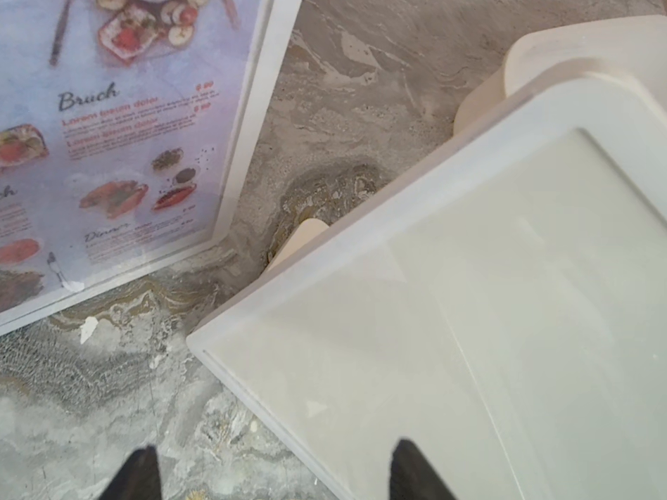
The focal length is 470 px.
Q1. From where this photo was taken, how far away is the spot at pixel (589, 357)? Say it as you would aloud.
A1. thirteen centimetres

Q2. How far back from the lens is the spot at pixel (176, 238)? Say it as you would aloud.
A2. twenty-three centimetres

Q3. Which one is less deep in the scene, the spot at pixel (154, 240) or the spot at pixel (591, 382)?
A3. the spot at pixel (591, 382)

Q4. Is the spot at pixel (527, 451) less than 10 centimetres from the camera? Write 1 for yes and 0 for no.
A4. 0

